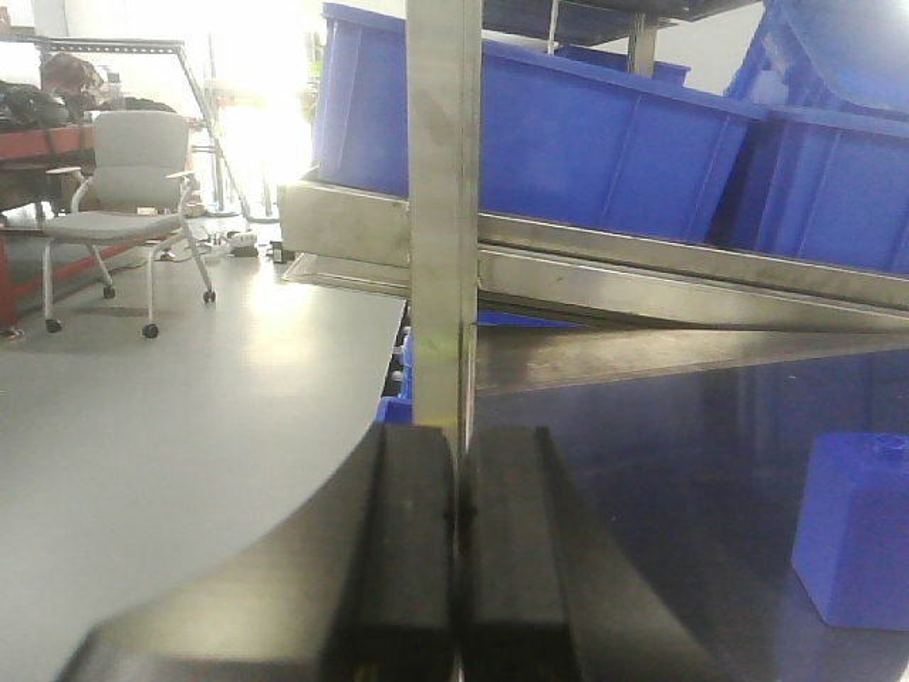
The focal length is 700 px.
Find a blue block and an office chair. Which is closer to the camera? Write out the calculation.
Blue block: pixel (861, 532), depth ≈ 28.2 cm
Office chair: pixel (128, 198), depth ≈ 271.7 cm
Compare the depths: 28.2 < 271.7
Answer: blue block
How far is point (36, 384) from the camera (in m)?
2.194
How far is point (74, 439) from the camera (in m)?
1.858
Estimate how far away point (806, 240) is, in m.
0.717
